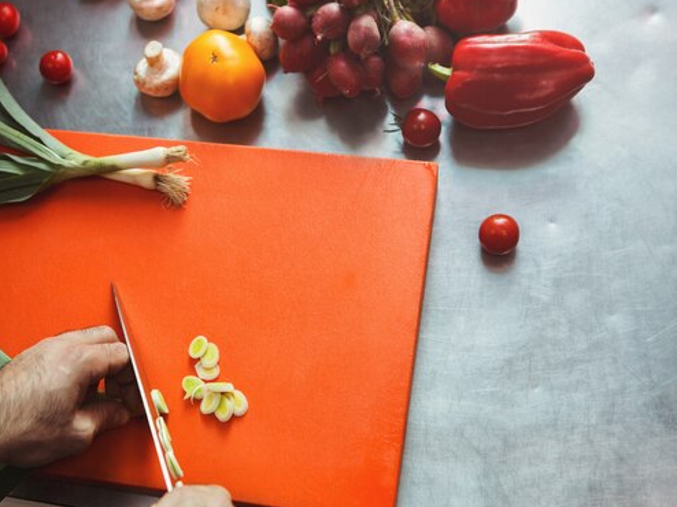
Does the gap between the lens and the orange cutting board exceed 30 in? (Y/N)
Y.
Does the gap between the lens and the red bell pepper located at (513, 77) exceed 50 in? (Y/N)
N.
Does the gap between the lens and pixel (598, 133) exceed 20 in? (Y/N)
Y.
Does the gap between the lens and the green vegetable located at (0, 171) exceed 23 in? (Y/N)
Y.
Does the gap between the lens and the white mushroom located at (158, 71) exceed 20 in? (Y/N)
Y.
